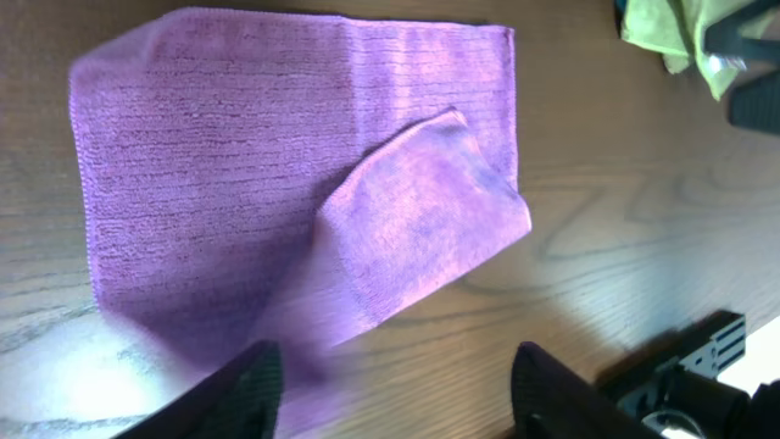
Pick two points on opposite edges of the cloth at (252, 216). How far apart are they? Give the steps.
True span ≈ 27.3 cm
Edges: (87, 232), (517, 193)
Span in pixels = √((517 - 87)² + (232 - 193)²) = 432 px
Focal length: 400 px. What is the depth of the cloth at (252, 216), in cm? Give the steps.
Depth = focal length × true span / span in pixels = 400 × 27.3 / 432 = 25.3 cm
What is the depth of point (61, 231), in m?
0.192
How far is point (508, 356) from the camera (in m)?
0.345
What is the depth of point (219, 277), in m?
0.228
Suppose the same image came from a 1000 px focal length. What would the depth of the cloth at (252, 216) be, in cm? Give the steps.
Depth = focal length × true span / span in pixels = 1000 × 27.3 / 432 = 63.2 cm
